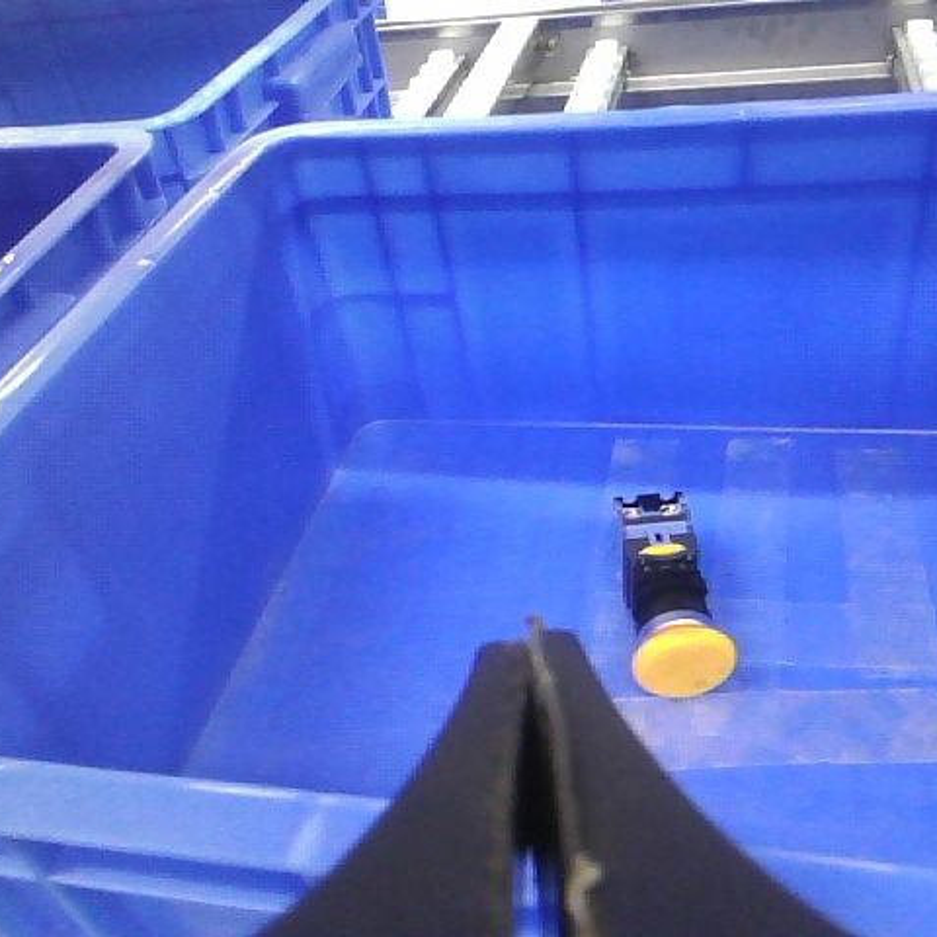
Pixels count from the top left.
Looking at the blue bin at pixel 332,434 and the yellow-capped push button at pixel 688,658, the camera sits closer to the yellow-capped push button.
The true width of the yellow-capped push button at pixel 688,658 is 3.9cm.
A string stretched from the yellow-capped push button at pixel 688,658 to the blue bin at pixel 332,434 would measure 21.7cm.
